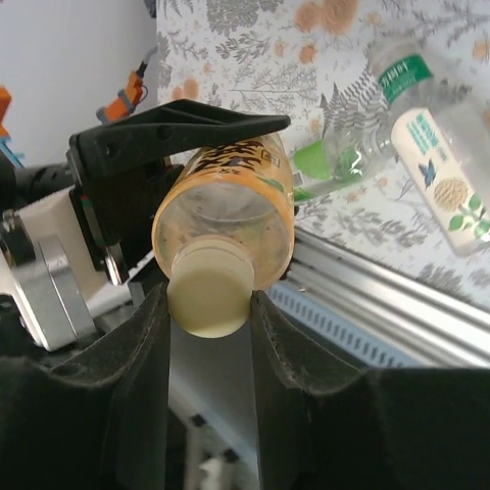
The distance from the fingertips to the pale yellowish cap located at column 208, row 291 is 12 mm.
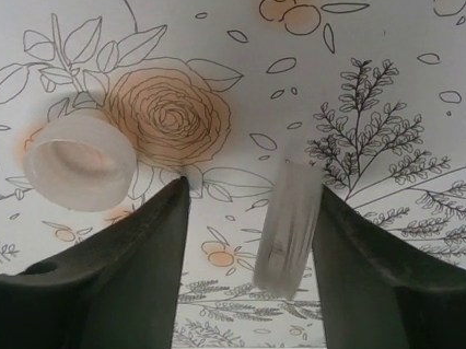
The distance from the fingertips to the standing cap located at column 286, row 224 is 21 mm.
